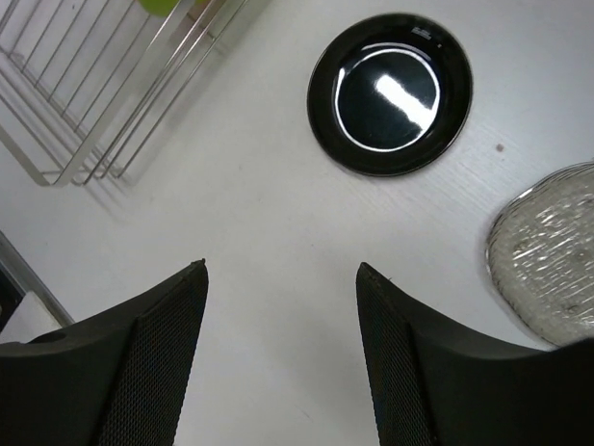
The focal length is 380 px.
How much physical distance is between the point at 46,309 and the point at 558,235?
1.983ft

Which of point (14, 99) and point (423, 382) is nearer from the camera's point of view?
point (423, 382)

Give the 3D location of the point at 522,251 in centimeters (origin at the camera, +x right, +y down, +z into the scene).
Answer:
(19.8, 2.5, 32.9)

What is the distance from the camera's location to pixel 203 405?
1.436 feet

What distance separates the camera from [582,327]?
31.6cm

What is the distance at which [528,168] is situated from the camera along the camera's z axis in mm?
330

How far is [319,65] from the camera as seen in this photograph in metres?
0.371

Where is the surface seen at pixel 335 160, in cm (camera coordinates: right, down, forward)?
(3.8, -6.2, 37.4)

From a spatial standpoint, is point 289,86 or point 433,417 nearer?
point 433,417

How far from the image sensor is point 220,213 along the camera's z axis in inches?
16.79

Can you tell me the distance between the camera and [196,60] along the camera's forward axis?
0.433 m

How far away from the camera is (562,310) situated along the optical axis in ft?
1.046

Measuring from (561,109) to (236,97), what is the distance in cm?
31.2

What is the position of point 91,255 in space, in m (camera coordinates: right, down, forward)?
(-0.267, 0.043, 0.487)

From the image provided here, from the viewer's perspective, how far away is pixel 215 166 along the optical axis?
428 mm

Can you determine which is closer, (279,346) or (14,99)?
(279,346)

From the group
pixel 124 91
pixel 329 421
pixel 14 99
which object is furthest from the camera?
pixel 14 99

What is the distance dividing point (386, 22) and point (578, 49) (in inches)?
6.40

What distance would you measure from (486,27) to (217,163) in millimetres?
296

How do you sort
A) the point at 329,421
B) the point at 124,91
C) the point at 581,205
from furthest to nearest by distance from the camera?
the point at 329,421 > the point at 124,91 > the point at 581,205

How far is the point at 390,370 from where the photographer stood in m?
0.095

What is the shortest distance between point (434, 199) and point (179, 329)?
297 millimetres

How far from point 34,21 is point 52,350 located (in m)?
0.624
